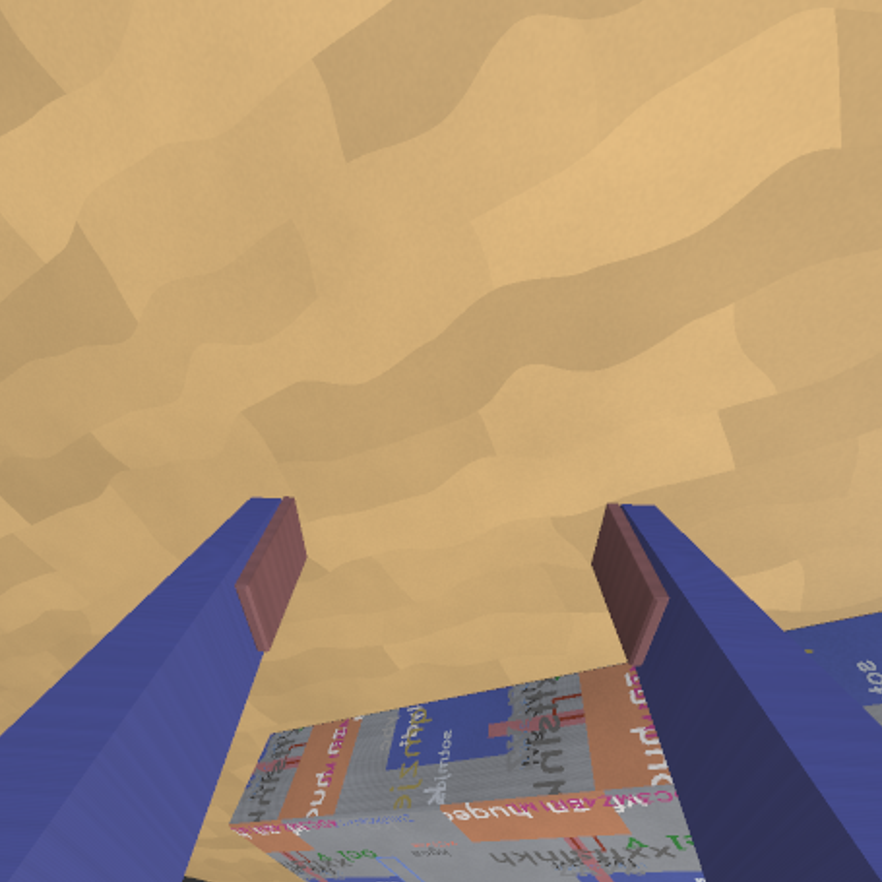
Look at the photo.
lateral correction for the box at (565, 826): right
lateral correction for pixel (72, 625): left
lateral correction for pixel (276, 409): left
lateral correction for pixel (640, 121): right
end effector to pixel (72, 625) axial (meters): 0.024
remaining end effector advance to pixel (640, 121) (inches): 0.4
